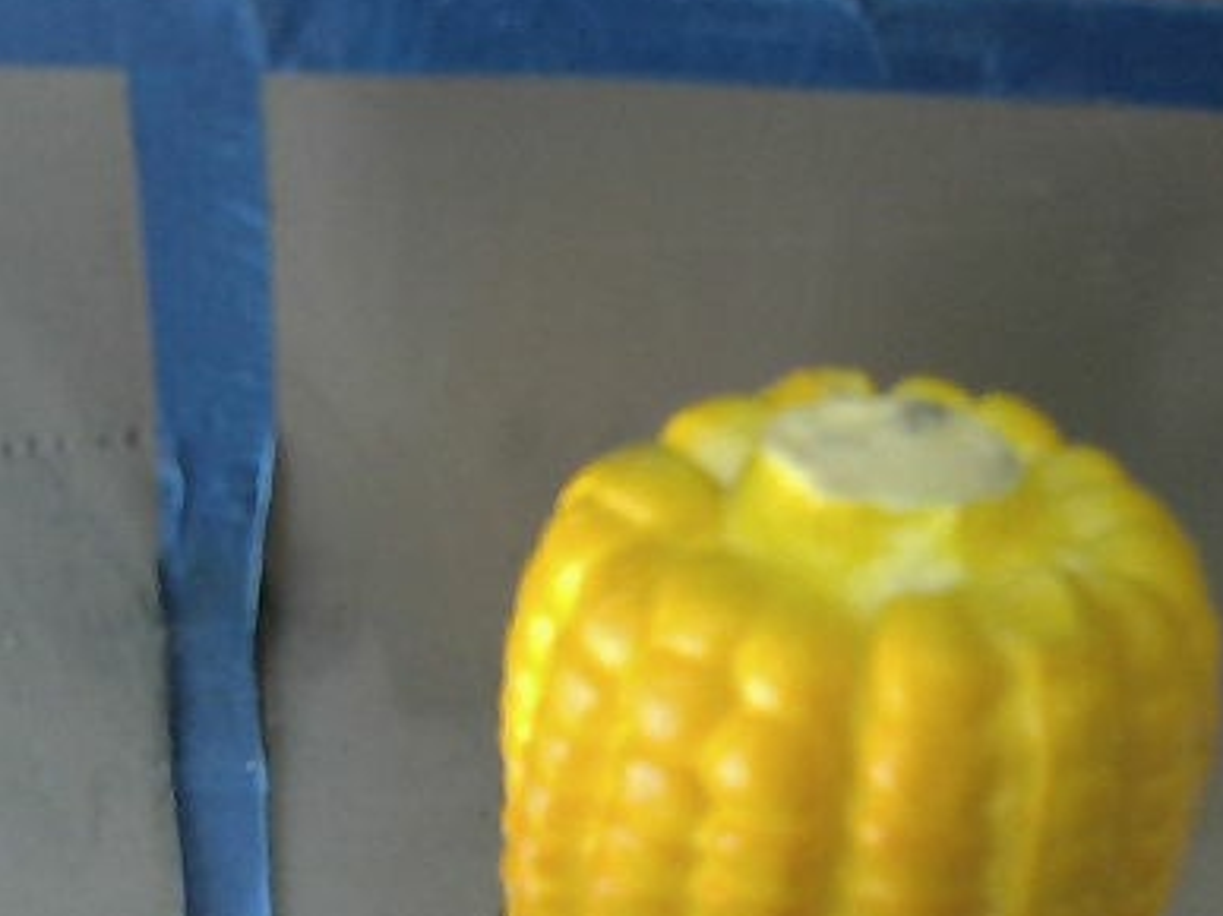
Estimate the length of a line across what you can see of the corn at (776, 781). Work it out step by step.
Actual size ≈ 4.4 cm
Endpoints: (507, 781), (1202, 781)
Apparent size = 1202 - 507 = 695 px
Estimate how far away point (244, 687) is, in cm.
14.3
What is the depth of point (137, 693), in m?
0.14
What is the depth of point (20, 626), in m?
0.14
